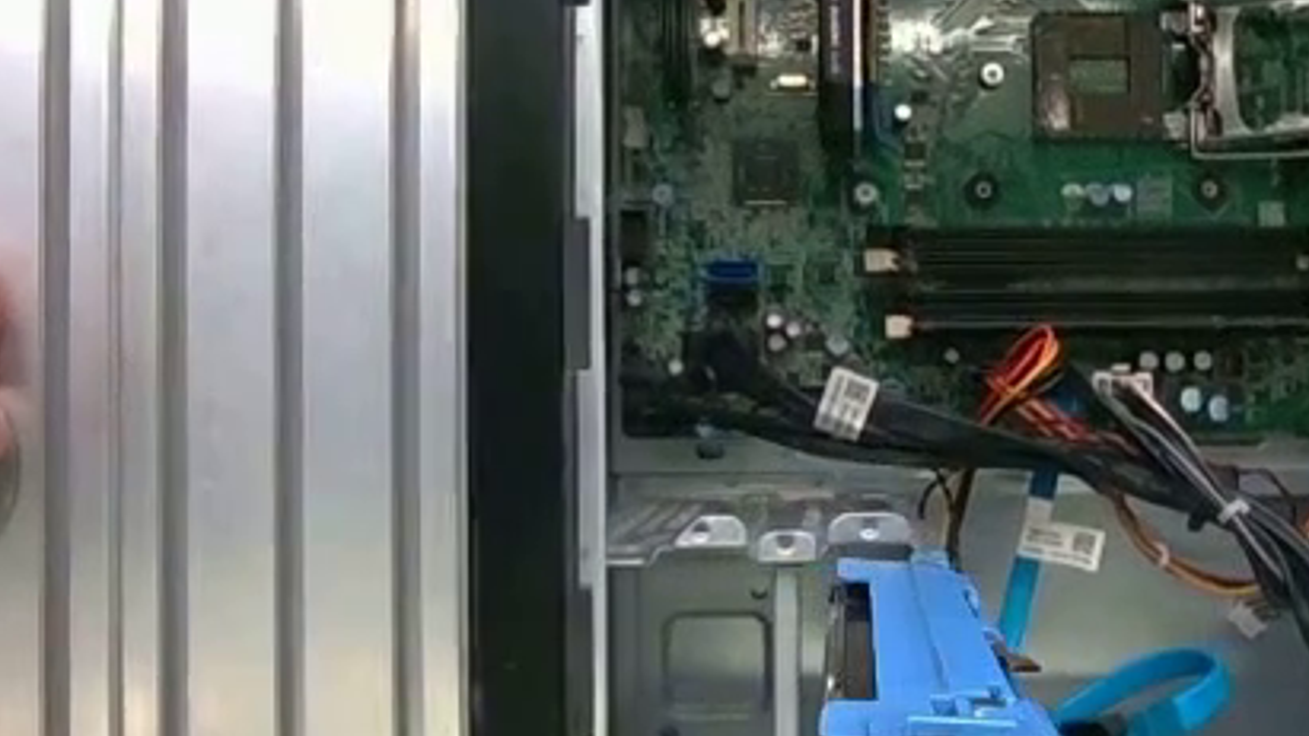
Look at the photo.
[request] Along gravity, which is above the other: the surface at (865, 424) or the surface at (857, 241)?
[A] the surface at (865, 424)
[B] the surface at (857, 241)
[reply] [A]
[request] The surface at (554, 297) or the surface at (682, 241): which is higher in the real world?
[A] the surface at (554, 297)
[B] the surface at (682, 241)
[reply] [A]
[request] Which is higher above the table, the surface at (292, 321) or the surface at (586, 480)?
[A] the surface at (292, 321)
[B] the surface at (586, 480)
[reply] [B]
